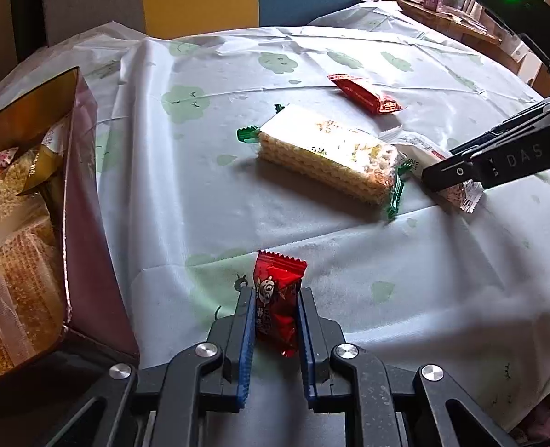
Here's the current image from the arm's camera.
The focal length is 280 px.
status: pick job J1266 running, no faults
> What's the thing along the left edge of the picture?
It's a dark reddish-brown box or bin with packaged items inside.
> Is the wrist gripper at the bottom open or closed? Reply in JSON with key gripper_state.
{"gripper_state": "closed"}
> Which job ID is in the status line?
J1266
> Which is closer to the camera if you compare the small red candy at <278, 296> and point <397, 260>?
small red candy at <278, 296>
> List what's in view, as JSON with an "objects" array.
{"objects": ["black gripper fingers", "small red wrapped item", "clear packet with green ends", "another red packet", "white and red packet", "second black gripper", "dark reddish-brown bin with packaged items", "white cloth with green spots"]}
